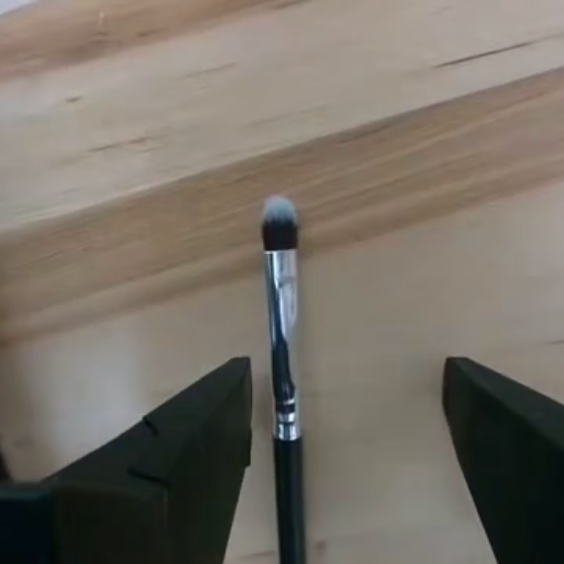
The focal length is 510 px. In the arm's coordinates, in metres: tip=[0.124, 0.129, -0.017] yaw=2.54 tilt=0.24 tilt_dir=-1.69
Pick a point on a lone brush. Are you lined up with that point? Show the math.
Lone brush: pixel (281, 339)
Going straight down, the gripper lands at: (353, 365)
Error right in the picture ≈ -0.018 m
Error up in the picture ≈ 0.006 m
Picture right, in the arm's axes = (cos(yaw), sin(yaw)) = (cos(2.54), sin(2.54)) = (-0.824, 0.566)
Picture up, in the arm's axes = (-sin(yaw), cos(yaw)) = (-0.566, -0.824)
Move = error right × picture right + error up × picture up = -0.018 × (-0.824, 0.566) + 0.006 × (-0.566, -0.824) = (0.011, -0.015) m
Goal = tip + move = (0.124, 0.129) + (0.011, -0.015) = (0.135, 0.114) m
Distance to move = √(0.011² + (-0.015)²) = 0.019 m
Lined up (within 0.02 m)? 0.019 < 0.02, so yes
